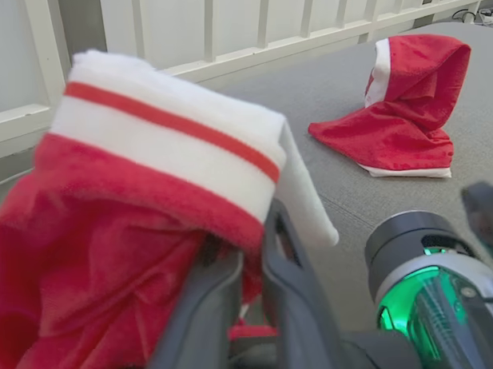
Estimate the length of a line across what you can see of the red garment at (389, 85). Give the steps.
True size ~ 16.5 cm
Edges: (375, 175), (398, 36)
Size in the image = sqrt((398 - 375)**2 + (175 - 36)**2) = 141 px
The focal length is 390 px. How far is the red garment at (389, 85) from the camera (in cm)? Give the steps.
Distance from the camera = focal length * true size / size in the image = 390 * 16.5 / 141 = 45.6 cm
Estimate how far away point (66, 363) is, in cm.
9.3
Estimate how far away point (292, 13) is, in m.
1.226
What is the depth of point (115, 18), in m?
0.959
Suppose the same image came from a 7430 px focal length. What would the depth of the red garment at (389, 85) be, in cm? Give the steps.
Distance from the camera = focal length * true size / size in the image = 7430 * 16.5 / 141 = 869.5 cm
